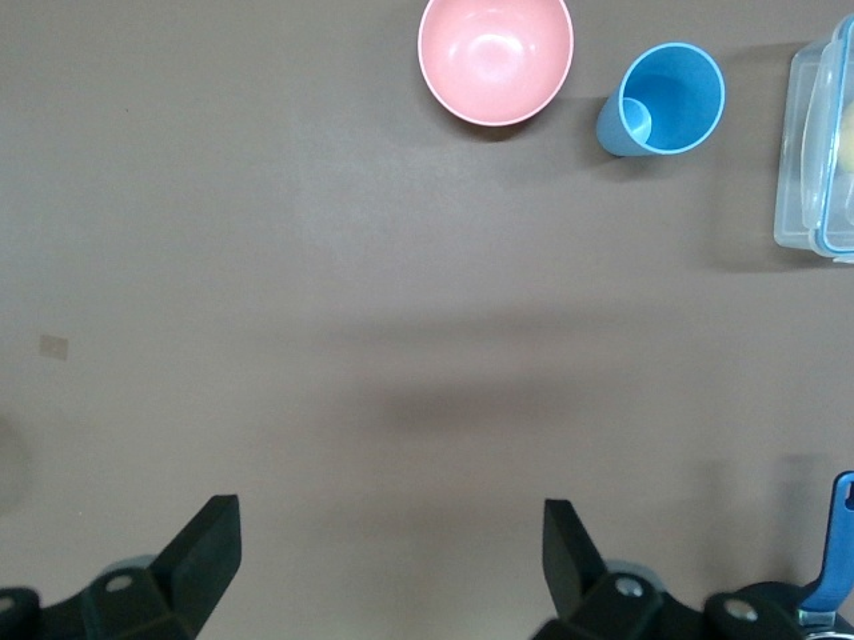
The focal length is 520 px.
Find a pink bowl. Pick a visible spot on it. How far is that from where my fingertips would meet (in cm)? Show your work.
Where the fingertips would meet: at (396, 509), depth ≈ 16.4 cm
Pink bowl: at (494, 56), depth ≈ 48.8 cm
Forward = object depth - fingertip depth = 48.8 - 16.4 = 32.4 cm
Right of the fingertips ≈ 7.2 cm
Down from the fingertips ≈ -31.2 cm
Total distance = √(forward² + right² + down²) = √(32.4² + 7.2² + (-31.2)²) = 45.6 cm
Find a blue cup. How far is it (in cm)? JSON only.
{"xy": [665, 107], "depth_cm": 47.6}
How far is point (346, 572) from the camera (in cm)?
58.8
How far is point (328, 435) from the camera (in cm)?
56.2
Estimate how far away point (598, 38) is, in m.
0.50
